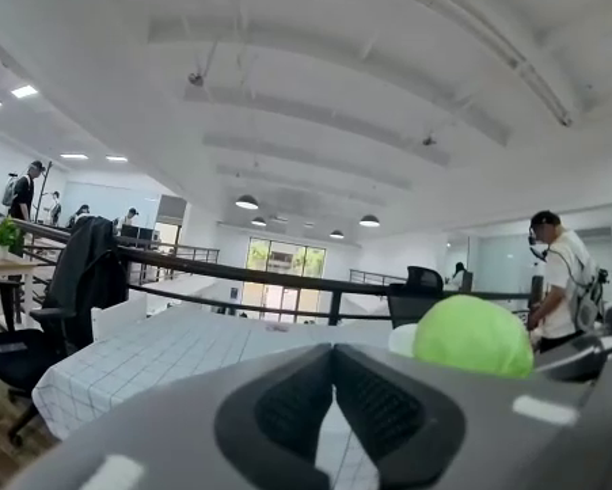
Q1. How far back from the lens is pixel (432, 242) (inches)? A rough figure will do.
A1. 183

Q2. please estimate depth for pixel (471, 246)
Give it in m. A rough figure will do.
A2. 4.53

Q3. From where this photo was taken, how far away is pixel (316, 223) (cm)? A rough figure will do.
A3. 683

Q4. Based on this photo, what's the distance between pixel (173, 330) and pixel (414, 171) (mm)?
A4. 5188

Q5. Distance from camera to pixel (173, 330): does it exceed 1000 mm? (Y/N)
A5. N.

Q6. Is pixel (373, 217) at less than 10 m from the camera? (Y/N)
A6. Y.

